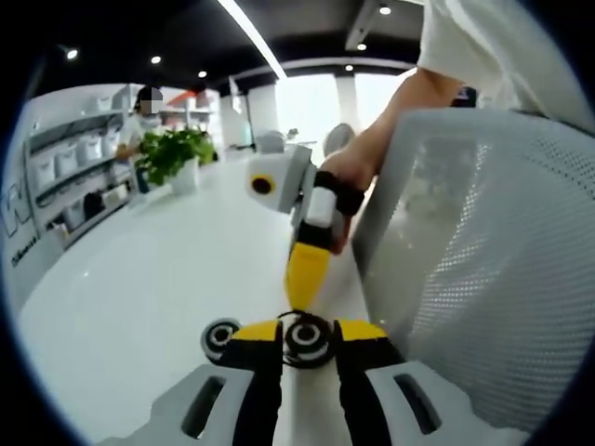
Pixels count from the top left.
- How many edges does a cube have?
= 12 edges
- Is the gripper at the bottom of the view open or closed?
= Closed on a round part
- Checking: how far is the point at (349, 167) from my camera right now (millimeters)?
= 230
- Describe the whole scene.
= A gripper with yellow fingertips holds a round dark part at a white table, with a similar part lying beside it. A person's hand holds another yellow-tipped tool over the table, next to a grey mesh basket. Behind are a green potted plant, a person and shelves with white bins.
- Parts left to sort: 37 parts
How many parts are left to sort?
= There are 37 parts left to sort.
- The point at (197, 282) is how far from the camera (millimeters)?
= 220
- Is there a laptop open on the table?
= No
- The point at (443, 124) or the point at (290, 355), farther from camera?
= point at (443, 124)
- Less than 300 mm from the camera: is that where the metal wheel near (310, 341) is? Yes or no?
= yes
